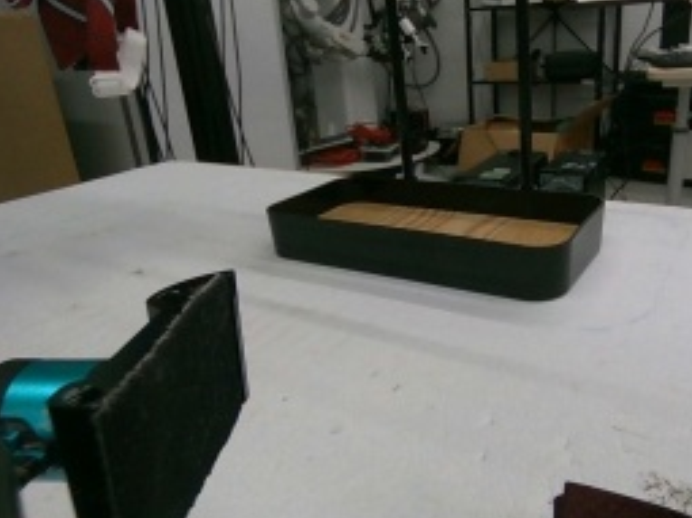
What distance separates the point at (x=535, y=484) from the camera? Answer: 17.5 cm
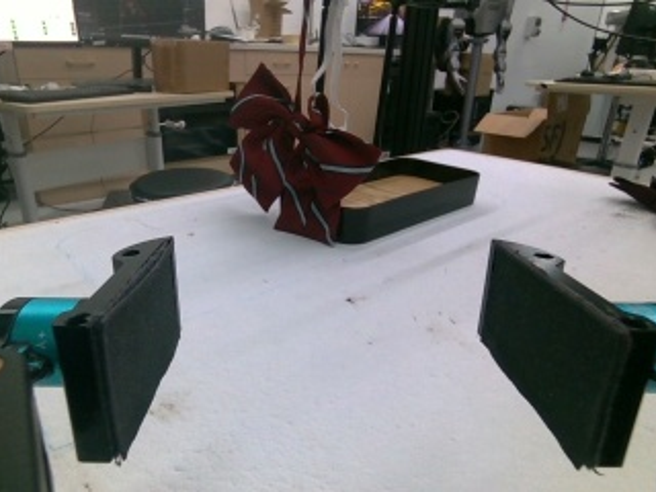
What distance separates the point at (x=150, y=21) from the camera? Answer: 171.0 cm
